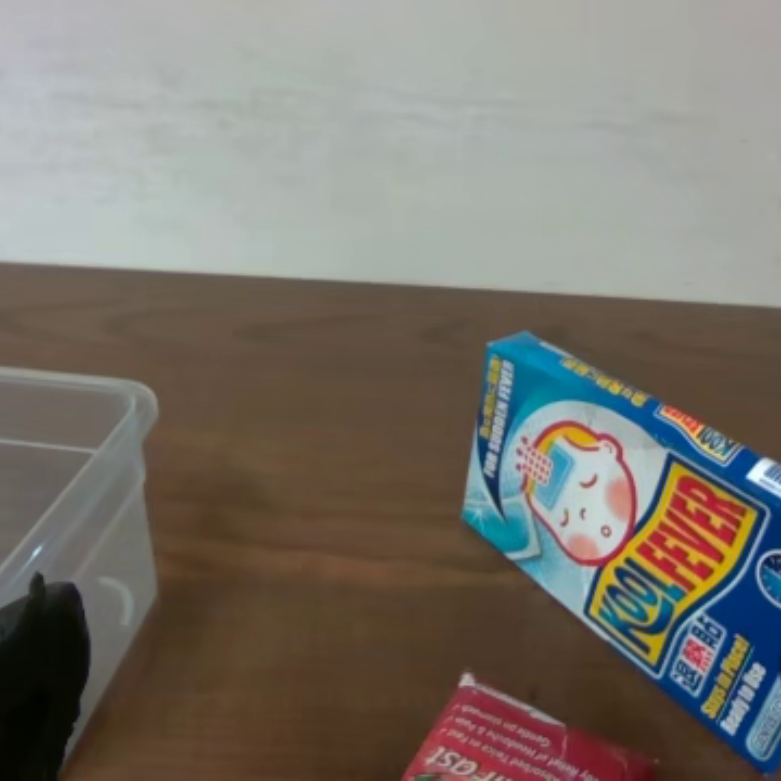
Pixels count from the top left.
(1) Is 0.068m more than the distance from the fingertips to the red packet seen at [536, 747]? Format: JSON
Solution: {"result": false}
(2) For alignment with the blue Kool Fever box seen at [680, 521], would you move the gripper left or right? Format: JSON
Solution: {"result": "right"}
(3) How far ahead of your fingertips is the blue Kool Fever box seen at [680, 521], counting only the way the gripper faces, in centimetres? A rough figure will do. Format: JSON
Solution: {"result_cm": 14}
